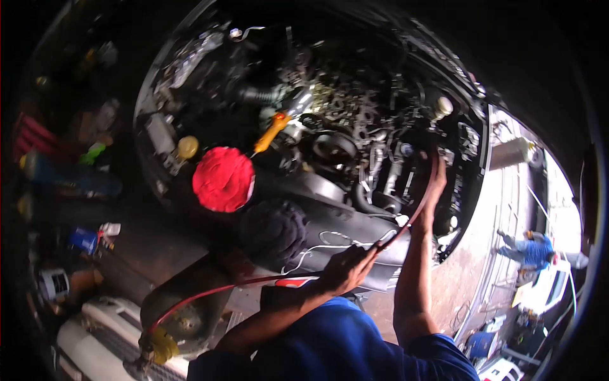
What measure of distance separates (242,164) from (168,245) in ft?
4.29

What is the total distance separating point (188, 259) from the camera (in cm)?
132.7

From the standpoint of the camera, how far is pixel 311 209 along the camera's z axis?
57.9 centimetres

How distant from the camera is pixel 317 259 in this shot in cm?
59.0

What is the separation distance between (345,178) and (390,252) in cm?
33.2

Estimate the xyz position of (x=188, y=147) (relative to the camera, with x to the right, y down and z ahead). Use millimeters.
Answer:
(-346, -148, 539)

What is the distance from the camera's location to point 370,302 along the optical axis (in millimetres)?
1602

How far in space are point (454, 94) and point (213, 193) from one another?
3.444 ft

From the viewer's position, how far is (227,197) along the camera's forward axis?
1.801 feet

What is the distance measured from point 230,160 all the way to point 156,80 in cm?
48.6

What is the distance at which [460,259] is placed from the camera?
1828 mm

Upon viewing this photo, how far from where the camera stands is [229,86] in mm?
529

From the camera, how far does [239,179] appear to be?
539 millimetres

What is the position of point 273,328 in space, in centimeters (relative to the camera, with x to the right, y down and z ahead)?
(-4.9, 26.5, 32.3)

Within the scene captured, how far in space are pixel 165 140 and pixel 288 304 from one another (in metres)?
0.63

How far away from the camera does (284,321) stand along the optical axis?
34.1 centimetres

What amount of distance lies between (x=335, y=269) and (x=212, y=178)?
1.372 ft

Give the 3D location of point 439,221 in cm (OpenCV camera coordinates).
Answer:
(59.9, 11.4, 67.0)
